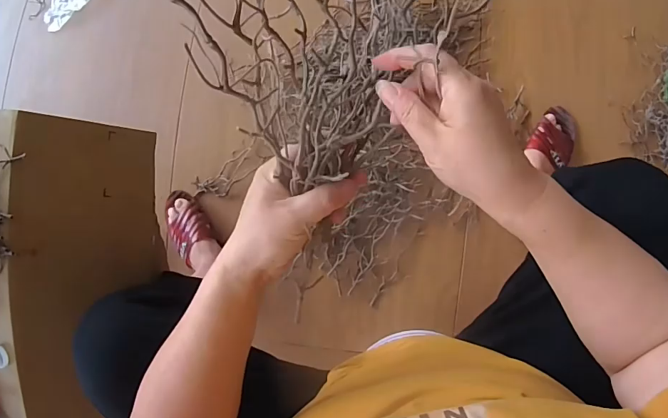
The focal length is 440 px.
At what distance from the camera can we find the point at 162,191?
858 mm

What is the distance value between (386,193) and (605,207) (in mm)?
460

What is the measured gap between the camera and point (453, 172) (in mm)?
285

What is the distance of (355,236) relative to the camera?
820mm

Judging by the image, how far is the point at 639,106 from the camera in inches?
29.28

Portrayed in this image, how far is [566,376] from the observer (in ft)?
1.198

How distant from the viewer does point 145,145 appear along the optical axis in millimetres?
598

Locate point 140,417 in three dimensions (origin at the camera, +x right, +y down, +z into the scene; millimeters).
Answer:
(-177, 186, 333)

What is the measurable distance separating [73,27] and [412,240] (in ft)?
3.030

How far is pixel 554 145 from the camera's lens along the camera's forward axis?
0.729 m

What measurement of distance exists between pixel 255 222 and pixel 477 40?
2.137 ft

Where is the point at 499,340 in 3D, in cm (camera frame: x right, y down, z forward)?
(16.8, 13.9, 41.9)

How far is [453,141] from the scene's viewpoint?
278 millimetres

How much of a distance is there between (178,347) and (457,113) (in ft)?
0.944

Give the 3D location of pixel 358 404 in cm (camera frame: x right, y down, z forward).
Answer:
(1.8, 17.7, 36.9)

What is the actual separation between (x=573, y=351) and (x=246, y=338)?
0.307 m

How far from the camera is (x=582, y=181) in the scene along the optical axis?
39.1 cm
